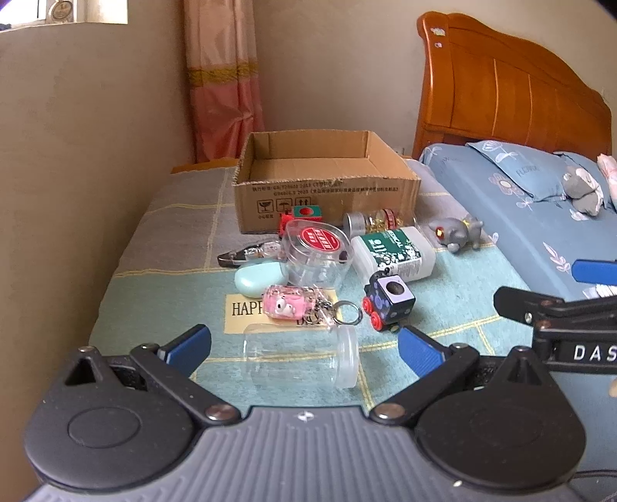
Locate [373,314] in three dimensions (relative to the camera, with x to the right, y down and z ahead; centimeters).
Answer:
(6.4, 5.3, 26.7)

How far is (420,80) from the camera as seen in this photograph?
40.02 inches

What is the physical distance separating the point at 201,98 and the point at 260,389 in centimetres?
83.3

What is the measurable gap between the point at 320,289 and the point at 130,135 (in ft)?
1.53

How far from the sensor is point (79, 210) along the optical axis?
30.5 centimetres

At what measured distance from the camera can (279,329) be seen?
0.885 feet

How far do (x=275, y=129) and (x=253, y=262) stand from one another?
993mm

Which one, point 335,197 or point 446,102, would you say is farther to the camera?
point 446,102

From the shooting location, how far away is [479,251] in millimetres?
363

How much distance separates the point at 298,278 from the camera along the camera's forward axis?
0.29 m

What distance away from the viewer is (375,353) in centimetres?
25.0

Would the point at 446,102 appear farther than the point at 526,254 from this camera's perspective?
Yes

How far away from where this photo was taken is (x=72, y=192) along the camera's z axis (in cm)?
28.6

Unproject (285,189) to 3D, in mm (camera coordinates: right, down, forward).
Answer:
(-24, -84, 339)

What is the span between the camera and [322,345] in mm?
257

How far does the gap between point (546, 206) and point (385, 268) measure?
34.79 inches

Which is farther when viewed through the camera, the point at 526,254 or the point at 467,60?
the point at 467,60

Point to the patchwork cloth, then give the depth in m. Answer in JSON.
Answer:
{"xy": [162, 293], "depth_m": 0.296}
